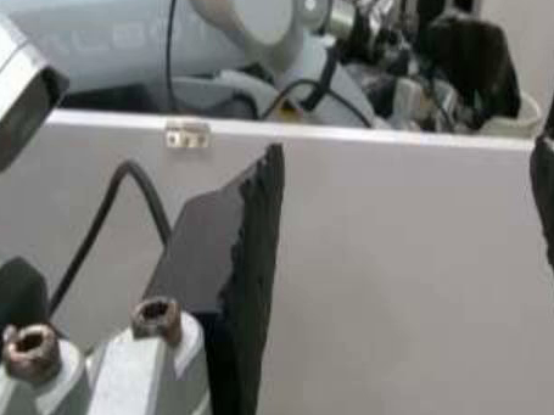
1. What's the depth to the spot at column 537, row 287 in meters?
The depth of the spot at column 537, row 287 is 0.746 m.
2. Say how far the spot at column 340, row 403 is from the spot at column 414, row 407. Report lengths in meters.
Straight-line distance, the spot at column 340, row 403 to the spot at column 414, row 407: 0.104 m.
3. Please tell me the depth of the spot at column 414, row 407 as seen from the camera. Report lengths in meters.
The image puts the spot at column 414, row 407 at a depth of 0.779 m.
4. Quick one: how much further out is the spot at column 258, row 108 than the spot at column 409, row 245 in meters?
The difference in camera distance, the spot at column 258, row 108 minus the spot at column 409, row 245, is 0.318 m.
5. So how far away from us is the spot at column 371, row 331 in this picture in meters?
The camera sees the spot at column 371, row 331 at a depth of 0.734 m.
